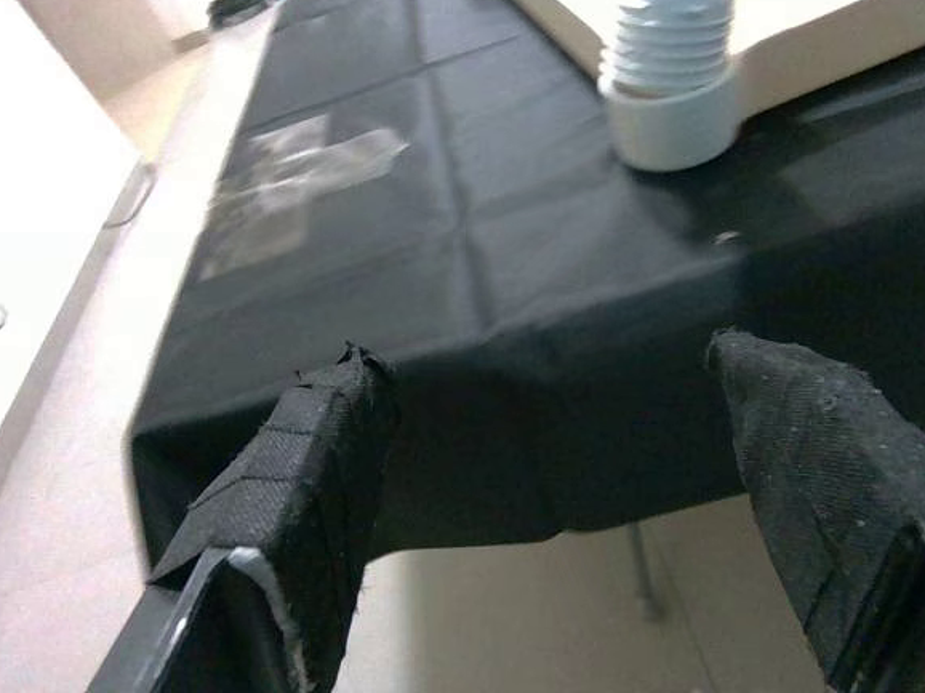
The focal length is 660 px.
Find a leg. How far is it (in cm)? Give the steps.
Location: (674, 61)
Edges: (604, 49), (729, 46)
Size in pixels = sqrt((729 - 604)^2 + (49 - 46)^2) = 125 px
Real size: about 5.0 cm
Distance from the camera = focal length * real size / size in pixels = 660 * 5.0 / 125 = 26.4 cm
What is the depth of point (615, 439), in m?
0.27
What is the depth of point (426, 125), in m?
0.39
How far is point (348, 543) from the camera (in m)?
0.08
